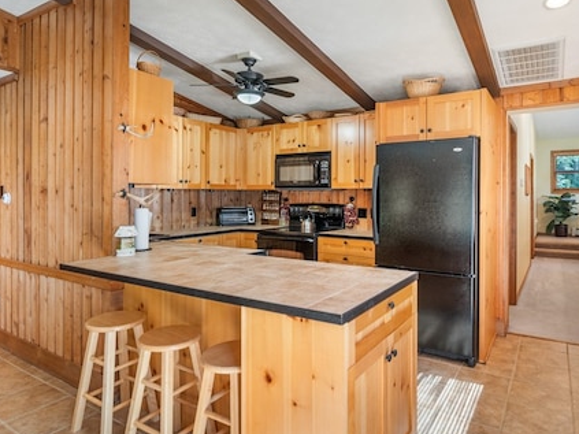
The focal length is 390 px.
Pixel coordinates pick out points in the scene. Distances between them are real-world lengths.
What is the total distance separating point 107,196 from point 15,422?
1.37m

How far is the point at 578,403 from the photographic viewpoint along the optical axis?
233 centimetres

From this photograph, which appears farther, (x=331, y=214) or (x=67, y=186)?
(x=331, y=214)

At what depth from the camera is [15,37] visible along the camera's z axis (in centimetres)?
312

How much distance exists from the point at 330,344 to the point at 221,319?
0.83 m

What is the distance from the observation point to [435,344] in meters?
3.09

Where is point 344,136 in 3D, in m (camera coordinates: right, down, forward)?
(0.61, -0.89, 4.14)

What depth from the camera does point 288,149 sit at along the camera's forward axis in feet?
15.1

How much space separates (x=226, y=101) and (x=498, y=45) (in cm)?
301

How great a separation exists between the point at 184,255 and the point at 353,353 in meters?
1.34

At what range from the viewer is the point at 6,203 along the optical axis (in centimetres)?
340

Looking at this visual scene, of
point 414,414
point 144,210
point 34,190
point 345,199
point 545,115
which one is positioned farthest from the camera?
point 545,115

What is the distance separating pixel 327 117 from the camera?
4353 mm

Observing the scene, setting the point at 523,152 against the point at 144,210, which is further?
the point at 523,152

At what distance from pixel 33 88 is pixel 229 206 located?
8.72 feet

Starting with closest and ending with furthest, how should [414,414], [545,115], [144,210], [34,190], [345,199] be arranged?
[414,414] < [144,210] < [34,190] < [345,199] < [545,115]

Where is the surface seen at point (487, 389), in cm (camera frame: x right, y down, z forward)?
(135, 117, 258)

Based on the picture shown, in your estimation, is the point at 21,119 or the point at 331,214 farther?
the point at 331,214

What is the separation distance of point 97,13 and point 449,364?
140 inches

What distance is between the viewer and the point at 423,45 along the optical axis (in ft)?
9.09

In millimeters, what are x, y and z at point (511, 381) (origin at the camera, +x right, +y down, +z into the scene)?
(1570, 1154, 2662)

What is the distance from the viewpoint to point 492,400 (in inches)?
95.9

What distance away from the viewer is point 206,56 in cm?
347
